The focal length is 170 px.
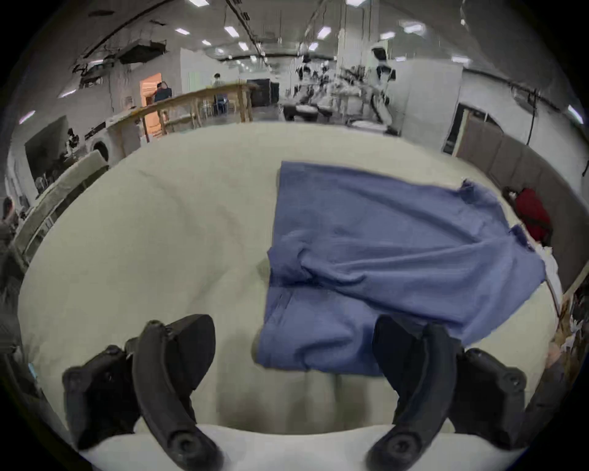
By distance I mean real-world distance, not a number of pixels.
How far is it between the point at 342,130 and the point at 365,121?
5.876ft

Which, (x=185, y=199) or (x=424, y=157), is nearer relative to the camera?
(x=185, y=199)

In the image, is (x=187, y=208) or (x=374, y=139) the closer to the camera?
(x=187, y=208)

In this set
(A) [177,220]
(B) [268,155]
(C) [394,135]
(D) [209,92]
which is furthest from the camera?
(C) [394,135]

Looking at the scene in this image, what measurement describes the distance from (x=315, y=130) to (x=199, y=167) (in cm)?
50.0

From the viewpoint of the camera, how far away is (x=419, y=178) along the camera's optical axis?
13.33 inches

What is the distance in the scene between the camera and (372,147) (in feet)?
1.583

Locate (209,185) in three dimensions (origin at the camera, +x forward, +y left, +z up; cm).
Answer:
(25.5, 13.8, 8.2)

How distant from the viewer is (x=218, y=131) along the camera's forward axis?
0.633 m

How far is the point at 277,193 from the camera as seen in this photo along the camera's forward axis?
0.240 m

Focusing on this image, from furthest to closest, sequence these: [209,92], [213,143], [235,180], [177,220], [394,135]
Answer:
1. [394,135]
2. [209,92]
3. [213,143]
4. [235,180]
5. [177,220]

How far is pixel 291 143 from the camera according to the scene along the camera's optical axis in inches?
17.16

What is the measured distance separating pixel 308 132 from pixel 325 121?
361.1cm

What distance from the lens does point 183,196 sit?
233 mm

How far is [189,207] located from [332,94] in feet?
15.901

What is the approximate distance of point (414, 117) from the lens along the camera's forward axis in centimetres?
201.8

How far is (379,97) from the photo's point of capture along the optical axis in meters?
1.649

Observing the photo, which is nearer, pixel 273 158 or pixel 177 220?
pixel 177 220

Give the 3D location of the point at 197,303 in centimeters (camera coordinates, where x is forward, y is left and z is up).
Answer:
(12.3, 8.1, -5.6)

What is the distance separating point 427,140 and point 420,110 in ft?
1.787

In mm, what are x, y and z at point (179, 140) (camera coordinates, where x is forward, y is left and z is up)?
(563, 486, 404)

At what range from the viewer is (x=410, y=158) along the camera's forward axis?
468 millimetres

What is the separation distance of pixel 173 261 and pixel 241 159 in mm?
272
